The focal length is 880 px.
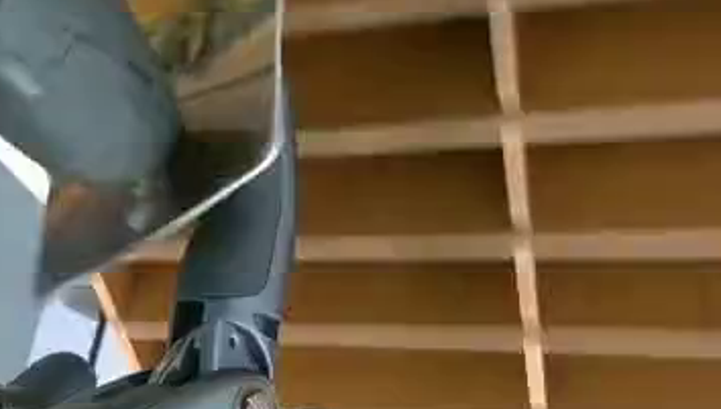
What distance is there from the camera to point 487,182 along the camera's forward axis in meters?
0.204

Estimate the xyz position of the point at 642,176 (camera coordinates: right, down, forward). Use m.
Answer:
(0.056, -0.006, 0.197)

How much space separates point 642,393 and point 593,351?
0.91 inches

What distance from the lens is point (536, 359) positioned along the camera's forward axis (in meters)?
0.210

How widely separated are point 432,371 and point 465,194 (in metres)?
0.056

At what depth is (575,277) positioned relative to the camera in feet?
0.707

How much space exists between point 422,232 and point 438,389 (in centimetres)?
5.3

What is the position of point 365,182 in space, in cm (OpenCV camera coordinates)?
(0.0, -0.5, 21.2)

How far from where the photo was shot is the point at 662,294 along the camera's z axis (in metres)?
0.210

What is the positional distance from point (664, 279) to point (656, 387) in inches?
1.12

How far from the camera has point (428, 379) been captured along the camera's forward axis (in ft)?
0.770

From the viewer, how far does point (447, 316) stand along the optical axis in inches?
8.50

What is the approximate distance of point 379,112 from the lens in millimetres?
187

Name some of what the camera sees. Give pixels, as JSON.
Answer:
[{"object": "shiny card", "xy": [192, 143]}]

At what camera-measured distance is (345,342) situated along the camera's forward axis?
8.77 inches
